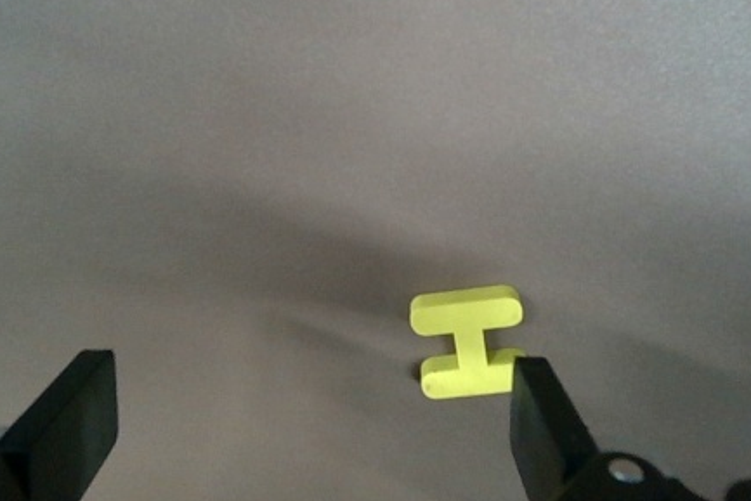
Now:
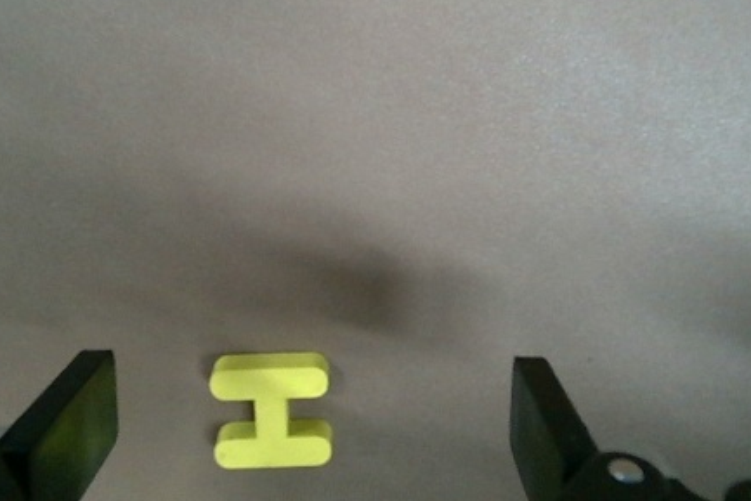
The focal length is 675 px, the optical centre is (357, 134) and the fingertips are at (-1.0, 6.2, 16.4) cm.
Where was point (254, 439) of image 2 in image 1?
[456, 370]
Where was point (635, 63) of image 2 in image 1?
out of view
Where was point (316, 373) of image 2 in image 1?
[510, 303]
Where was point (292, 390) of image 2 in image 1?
[488, 321]
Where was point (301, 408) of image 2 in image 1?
[496, 338]
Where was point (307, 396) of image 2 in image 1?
[503, 325]
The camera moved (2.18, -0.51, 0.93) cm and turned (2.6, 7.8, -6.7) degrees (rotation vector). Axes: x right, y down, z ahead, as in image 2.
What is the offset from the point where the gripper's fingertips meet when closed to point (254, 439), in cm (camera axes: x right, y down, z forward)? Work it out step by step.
Same point in image 1: (456, 370)
Lens distortion: small
Without the rotation = (456, 370) rotated by (-2.6, -7.8, 6.7) degrees = (334, 408)
Shift in x = 334 - 254 = 80 px
Pixels from centre = 334 - 357 = -23 px
Depth = (focal length · move right - pixels from centre · move ahead) / shift = (675 · 2.18 - (-23) · 0.93) / 80 = (1471.5 - (-21.39)) / 80 = 1492.89 / 80 = 18.7 cm
Right of the camera = (x - centre x) · depth / focal length = (254 - 357) · 18.7 / 675 = -2.9 cm
Down from the camera = (y - centre y) · depth / focal length = (439 - 134) · 18.7 / 675 = 8.4 cm
From the fingertips = (right, down, depth) - fingertips = (-2.9, 8.4, 18.7) - (-1.0, 6.2, 16.4) = (-1.9, 2.2, 2.3) cm
Is that point where the fingertips would close? no
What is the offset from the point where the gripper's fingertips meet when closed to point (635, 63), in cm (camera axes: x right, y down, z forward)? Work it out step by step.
Same point in image 1: out of view, so can't triangulate
Estimated depth ≈ 17.7 cm
Right of the camera = (x - centre x) · depth / focal length = (635 - 357) · 17.7 / 675 = 7.3 cm
Down from the camera = (y - centre y) · depth / focal length = (63 - 134) · 17.7 / 675 = -1.9 cm
From the fingertips = (right, down, depth) - fingertips = (7.3, -1.9, 17.7) - (-1.0, 6.2, 16.4) = (8.3, -8.1, 1.3) cm
Is that point where the fingertips would close? no
